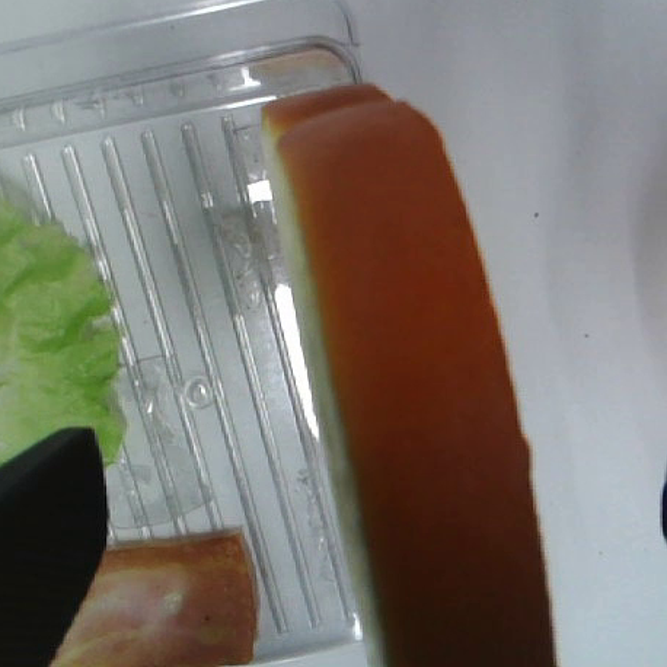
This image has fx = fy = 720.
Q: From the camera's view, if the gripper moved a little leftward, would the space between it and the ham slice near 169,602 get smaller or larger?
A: Smaller.
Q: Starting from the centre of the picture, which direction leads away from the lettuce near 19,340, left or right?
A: Right.
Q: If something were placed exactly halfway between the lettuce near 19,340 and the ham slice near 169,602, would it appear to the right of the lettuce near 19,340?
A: Yes.
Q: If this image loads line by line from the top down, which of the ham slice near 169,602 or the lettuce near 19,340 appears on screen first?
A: The lettuce.
